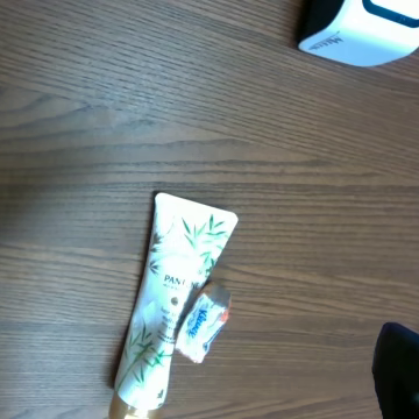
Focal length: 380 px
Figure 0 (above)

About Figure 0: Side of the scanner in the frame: right.
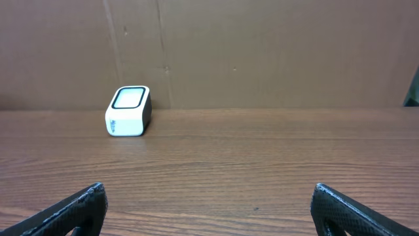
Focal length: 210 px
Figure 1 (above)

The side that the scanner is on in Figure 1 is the left.
